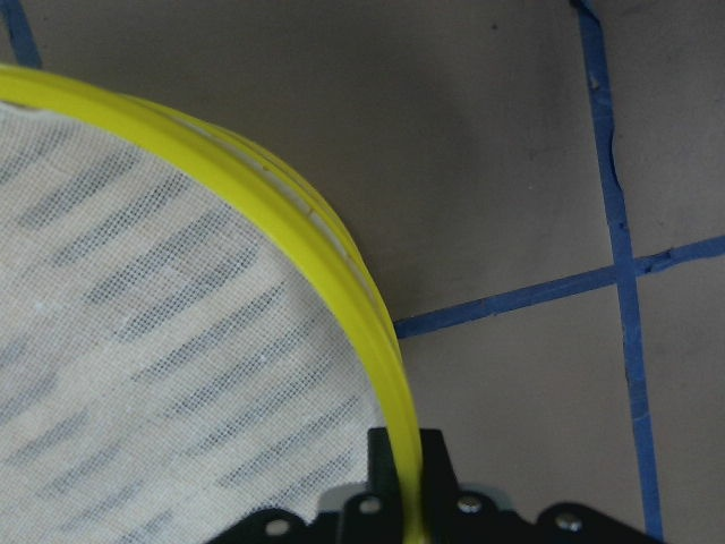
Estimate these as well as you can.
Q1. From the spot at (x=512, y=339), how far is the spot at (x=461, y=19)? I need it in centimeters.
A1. 15.3

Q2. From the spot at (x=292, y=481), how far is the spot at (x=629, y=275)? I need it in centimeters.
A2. 19.3

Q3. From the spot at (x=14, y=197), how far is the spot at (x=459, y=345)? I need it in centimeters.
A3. 19.8

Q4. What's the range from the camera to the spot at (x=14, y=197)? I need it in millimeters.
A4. 144

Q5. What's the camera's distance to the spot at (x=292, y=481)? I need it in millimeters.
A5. 171

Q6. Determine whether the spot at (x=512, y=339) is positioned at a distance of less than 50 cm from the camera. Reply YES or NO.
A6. YES

